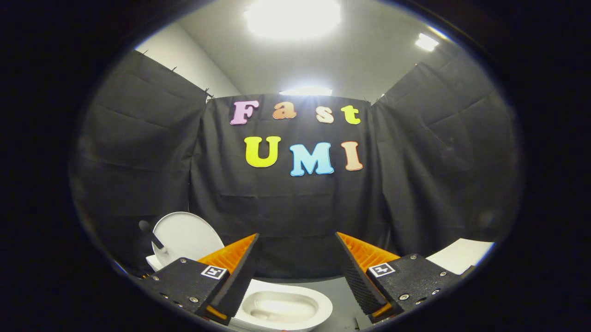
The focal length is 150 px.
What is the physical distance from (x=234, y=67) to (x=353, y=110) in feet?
8.35

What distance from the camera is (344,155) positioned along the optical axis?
1.31m

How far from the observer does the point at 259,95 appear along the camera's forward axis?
1.49m

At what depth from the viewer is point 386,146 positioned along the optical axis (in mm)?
1184

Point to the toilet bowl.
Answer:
(284,308)

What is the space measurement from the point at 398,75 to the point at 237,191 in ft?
11.86

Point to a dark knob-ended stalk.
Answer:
(148, 231)

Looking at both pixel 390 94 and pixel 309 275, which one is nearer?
pixel 309 275

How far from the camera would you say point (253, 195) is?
3.841 ft

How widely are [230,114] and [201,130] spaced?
366 millimetres

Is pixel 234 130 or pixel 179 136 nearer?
pixel 179 136

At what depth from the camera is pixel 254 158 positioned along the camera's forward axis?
1269mm

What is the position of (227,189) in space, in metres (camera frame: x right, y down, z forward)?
(-0.599, 0.167, 1.149)

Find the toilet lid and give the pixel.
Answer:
(185,237)

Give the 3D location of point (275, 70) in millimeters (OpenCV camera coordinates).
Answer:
(-489, -2316, 2315)

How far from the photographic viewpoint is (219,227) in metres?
1.04

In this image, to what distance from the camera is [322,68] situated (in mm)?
2220

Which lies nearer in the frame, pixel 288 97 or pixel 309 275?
pixel 309 275

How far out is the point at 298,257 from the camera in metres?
1.05

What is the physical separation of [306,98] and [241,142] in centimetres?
90.3
